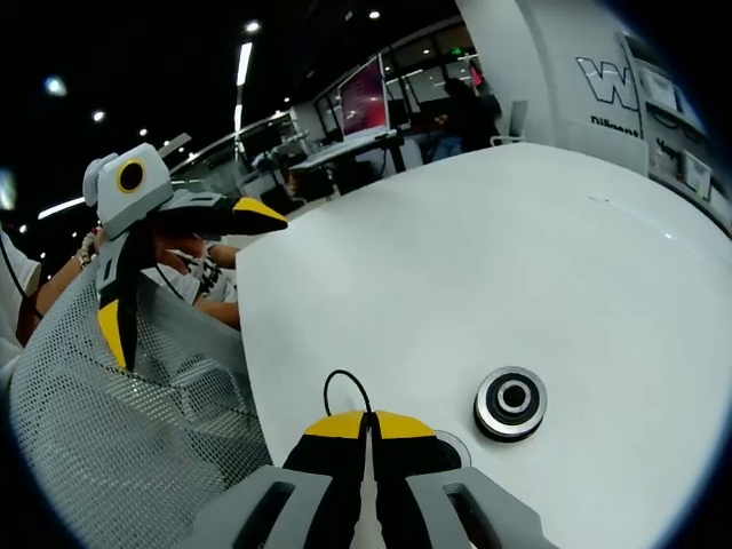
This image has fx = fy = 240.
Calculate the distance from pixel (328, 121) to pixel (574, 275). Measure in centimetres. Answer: 498.3 centimeters.
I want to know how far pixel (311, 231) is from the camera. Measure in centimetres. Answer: 40.5 centimeters.
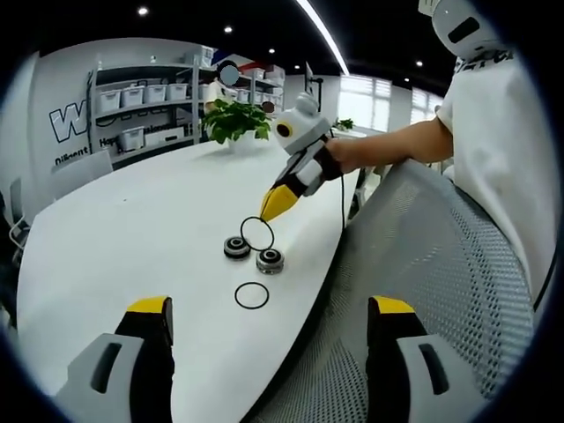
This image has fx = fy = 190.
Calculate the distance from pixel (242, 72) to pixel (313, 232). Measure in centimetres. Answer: 407.8 centimeters.
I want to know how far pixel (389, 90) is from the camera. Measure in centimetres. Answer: 381.1 centimeters.
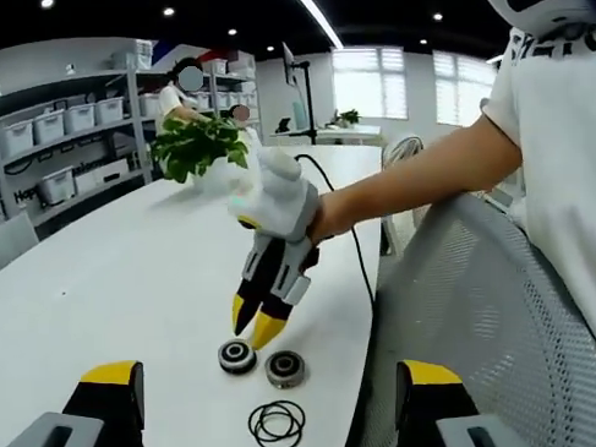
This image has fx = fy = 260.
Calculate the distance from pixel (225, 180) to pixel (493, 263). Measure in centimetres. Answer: 92.6 centimeters.
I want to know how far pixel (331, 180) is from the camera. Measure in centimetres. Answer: 94.6 centimeters.
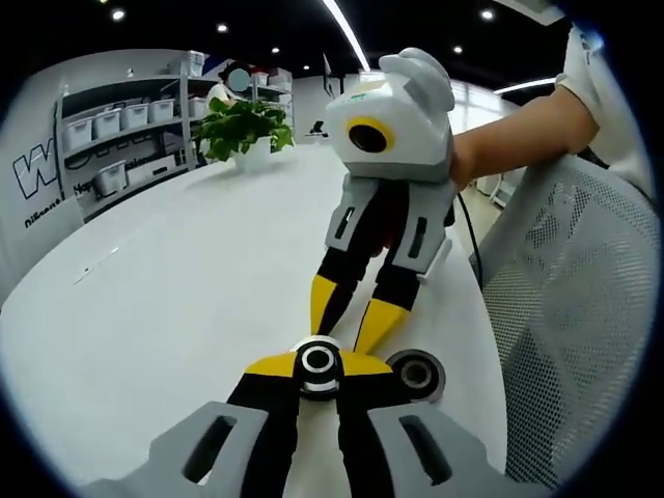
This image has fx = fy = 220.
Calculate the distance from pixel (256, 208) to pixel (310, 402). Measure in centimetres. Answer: 35.7 centimeters.
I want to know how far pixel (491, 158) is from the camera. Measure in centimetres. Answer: 16.6 centimeters.
